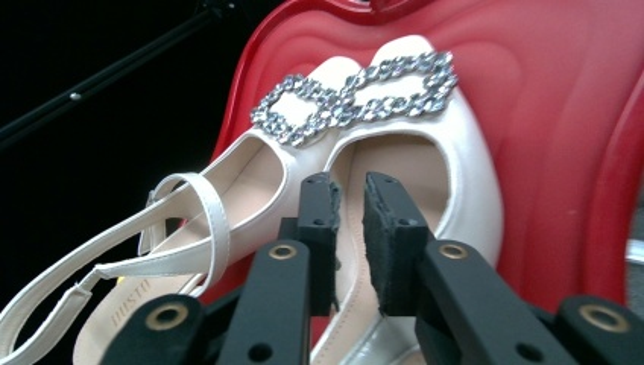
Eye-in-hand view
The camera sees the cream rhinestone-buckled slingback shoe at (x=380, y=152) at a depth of 170 millimetres.
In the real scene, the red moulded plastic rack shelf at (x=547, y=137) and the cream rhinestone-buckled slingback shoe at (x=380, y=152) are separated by 73 millimetres, point to point.
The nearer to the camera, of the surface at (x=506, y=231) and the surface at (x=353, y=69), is the surface at (x=506, y=231).
